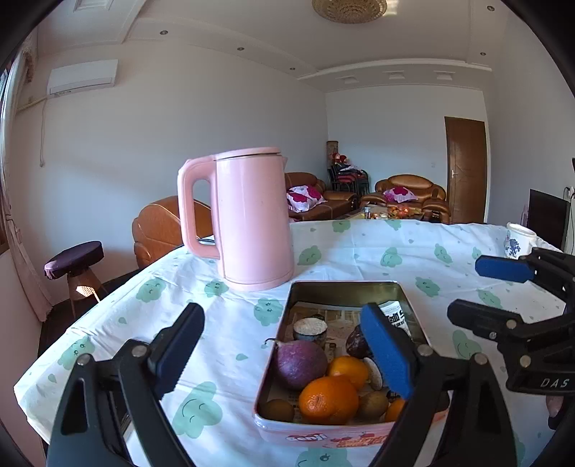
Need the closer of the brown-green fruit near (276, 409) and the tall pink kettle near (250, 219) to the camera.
The brown-green fruit.
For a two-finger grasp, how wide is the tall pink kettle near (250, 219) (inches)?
Approximately 7.0 inches.
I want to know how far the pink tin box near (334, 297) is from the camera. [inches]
Approximately 11.5 inches.
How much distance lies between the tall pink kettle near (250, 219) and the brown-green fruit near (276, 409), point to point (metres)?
Approximately 0.263 metres.
